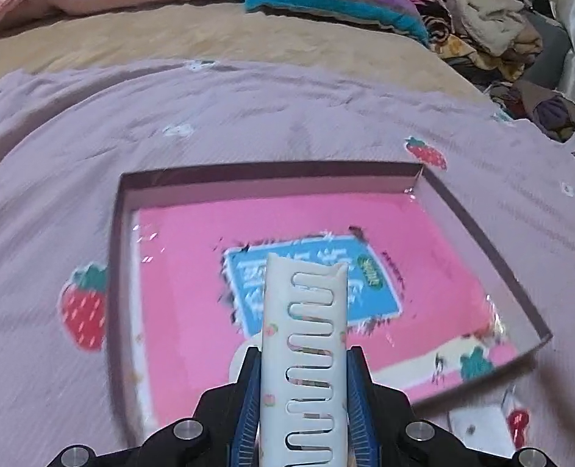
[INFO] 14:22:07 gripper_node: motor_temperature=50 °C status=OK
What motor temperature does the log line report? 50 °C
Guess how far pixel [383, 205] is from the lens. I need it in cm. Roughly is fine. 38
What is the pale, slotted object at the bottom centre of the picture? A white gripper finger
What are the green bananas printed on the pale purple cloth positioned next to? The printed fruits are red strawberries, not bananas.
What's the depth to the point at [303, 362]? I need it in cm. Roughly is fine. 11
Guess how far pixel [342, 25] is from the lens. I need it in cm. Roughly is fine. 103
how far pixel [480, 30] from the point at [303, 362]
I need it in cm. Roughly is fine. 183
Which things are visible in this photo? A dark-rimmed tray or box with a pink interior, a pale purple cloth with strawberry designs, a white slotted gripper finger with black parts, and some crumpled fabric in the background.
